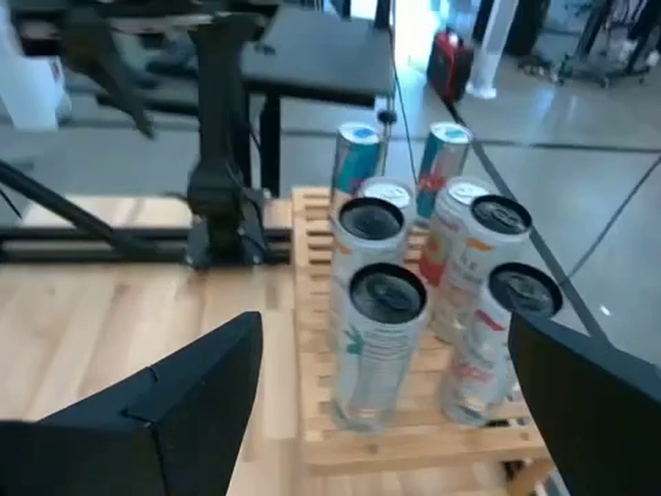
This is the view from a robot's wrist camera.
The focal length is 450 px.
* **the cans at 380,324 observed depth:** 0.28 m
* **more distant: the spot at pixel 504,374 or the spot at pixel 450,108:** The spot at pixel 450,108
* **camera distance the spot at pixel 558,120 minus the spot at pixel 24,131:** 0.88 m
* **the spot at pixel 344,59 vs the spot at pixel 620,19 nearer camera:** The spot at pixel 344,59
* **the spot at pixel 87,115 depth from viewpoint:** 2.74 m
